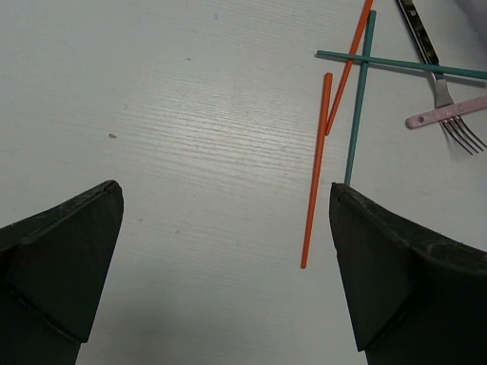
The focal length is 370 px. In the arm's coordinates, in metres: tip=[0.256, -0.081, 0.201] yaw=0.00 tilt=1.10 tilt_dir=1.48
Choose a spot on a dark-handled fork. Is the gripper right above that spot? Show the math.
Dark-handled fork: at (455, 125)
Spot straight below the gripper: (197, 210)
Error right in the image ≈ 0.258 m
Error up in the image ≈ 0.086 m
Image right, in the arm's axes = (cos(yaw), sin(yaw)) = (cos(0.00), sin(0.00)) = (1.000, 0.000)
Image up, in the arm's axes = (-sin(yaw), cos(yaw)) = (0.000, 1.000)
Move = error right × image right + error up × image up = 0.258 × (1.000, 0.000) + 0.086 × (0.000, 1.000) = (0.258, 0.086) m
Target = tip + move = (0.256, -0.081) + (0.258, 0.086) = (0.514, 0.005) m
Length of the move = √(0.258² + 0.086²) = 0.272 m
Lined up (within 0.02 m)? 0.272 ≥ 0.02, so no
